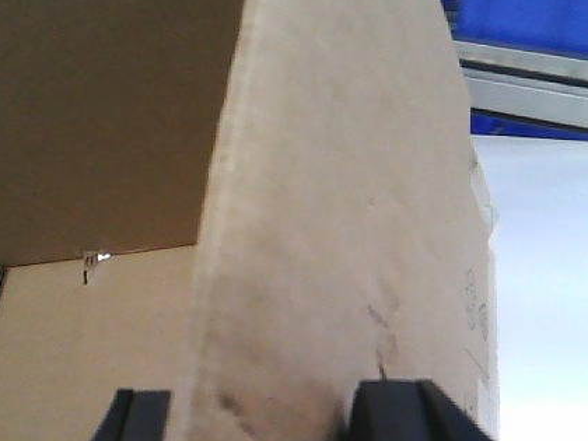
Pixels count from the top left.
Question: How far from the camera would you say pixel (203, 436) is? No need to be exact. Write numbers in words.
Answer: Three inches

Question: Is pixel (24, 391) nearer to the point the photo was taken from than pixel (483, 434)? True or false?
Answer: False

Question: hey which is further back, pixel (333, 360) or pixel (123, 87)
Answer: Pixel (123, 87)

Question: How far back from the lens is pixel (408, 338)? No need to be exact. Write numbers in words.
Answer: Six inches

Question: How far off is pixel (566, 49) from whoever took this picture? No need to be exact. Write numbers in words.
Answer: Thirty-three inches

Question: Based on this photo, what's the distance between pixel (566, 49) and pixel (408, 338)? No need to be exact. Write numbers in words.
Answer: Thirty-one inches

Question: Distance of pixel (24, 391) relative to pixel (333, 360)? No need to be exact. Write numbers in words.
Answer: Thirteen inches

